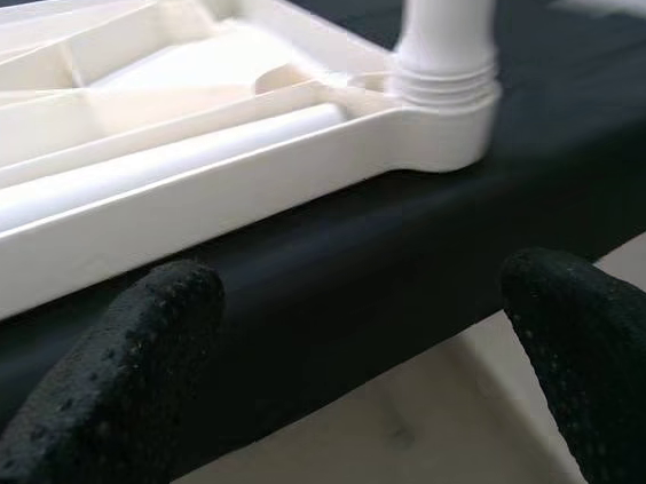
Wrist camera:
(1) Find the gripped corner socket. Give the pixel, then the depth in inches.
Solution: [443, 96], 8 in
